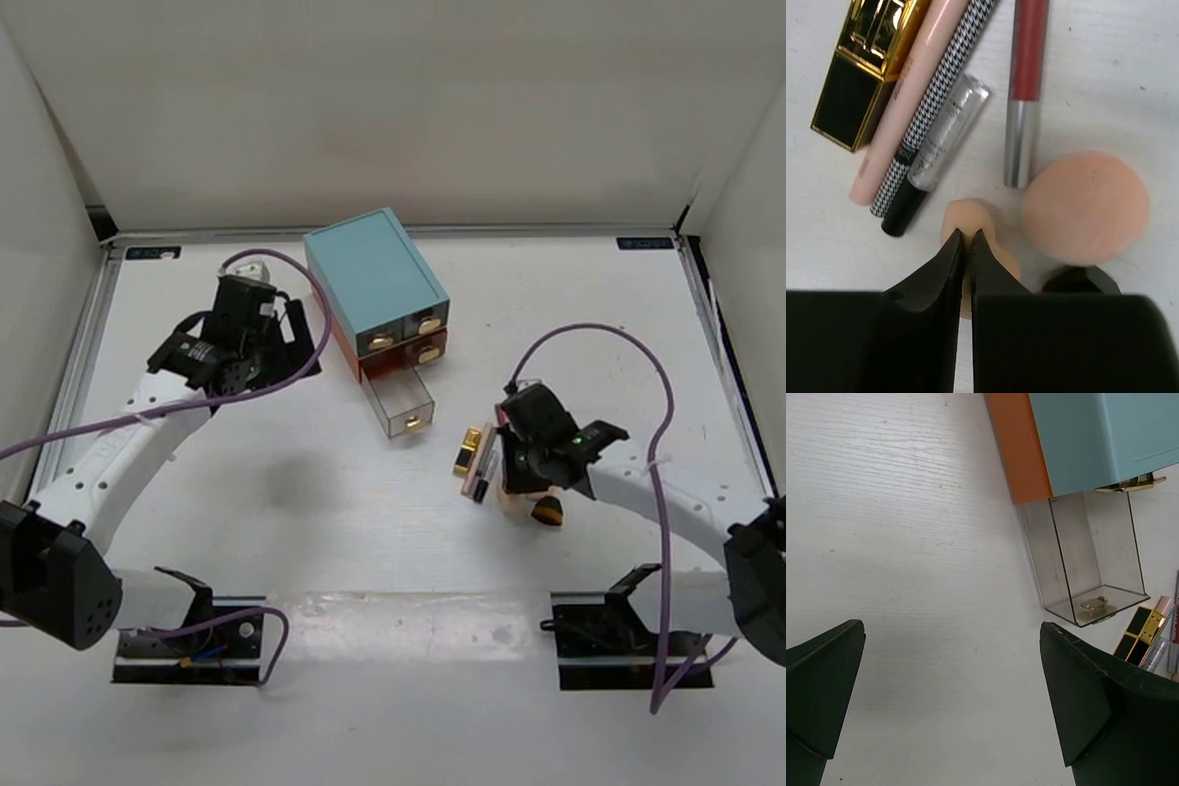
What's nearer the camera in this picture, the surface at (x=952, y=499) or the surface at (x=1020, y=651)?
surface at (x=952, y=499)
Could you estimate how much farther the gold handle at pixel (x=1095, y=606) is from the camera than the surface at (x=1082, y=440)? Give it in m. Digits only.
0.126
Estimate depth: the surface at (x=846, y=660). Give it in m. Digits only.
0.126
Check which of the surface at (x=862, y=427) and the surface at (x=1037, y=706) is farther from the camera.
surface at (x=1037, y=706)
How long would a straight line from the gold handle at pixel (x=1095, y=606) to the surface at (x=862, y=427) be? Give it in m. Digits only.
0.275
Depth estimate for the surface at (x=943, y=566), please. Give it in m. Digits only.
0.317
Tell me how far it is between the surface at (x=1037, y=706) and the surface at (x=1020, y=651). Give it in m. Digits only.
0.073
